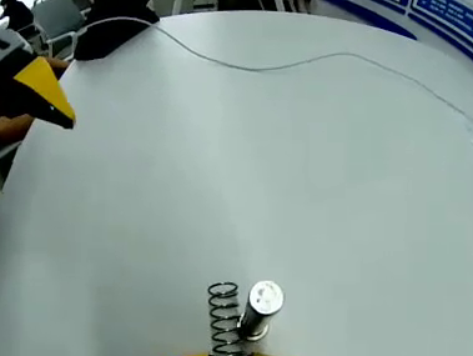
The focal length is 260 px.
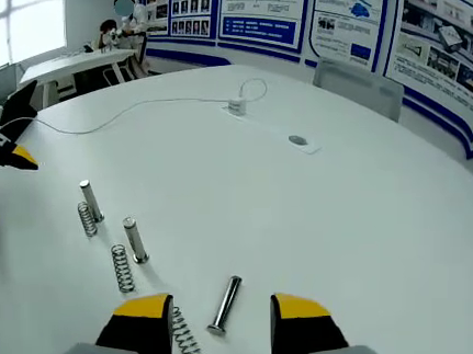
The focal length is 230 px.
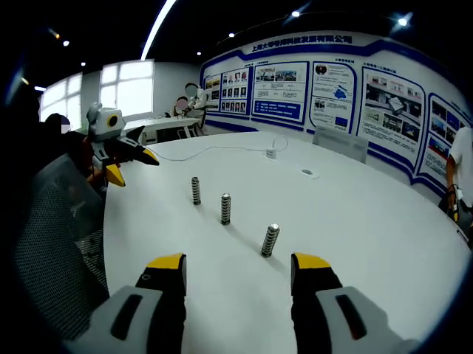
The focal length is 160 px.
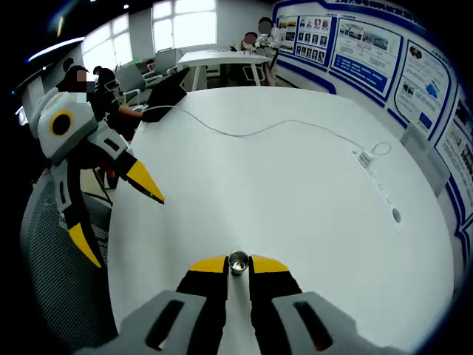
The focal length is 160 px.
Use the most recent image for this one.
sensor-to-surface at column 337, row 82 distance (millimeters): 1747
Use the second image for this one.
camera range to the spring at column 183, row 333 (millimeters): 161
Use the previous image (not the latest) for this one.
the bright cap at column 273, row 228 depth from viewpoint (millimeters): 183
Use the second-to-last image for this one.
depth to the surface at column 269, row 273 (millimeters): 182
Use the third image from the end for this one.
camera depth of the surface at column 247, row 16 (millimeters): 2153
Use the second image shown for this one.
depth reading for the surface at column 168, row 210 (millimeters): 276
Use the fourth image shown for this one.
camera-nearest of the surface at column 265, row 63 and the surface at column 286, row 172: surface at column 286, row 172
